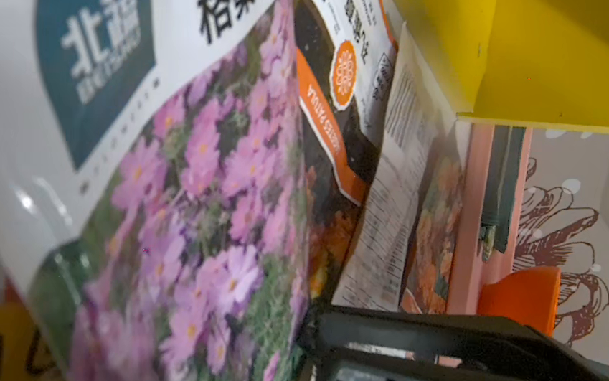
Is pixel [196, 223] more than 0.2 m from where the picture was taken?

No.

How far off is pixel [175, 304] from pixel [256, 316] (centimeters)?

Roughly 3.8 cm.

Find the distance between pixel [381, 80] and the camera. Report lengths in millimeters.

Depth: 227 mm.

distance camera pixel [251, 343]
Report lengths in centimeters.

It's 13.0 cm away.

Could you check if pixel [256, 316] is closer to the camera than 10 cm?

No.

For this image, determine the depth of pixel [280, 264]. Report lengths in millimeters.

It's roughly 139 mm from the lens.

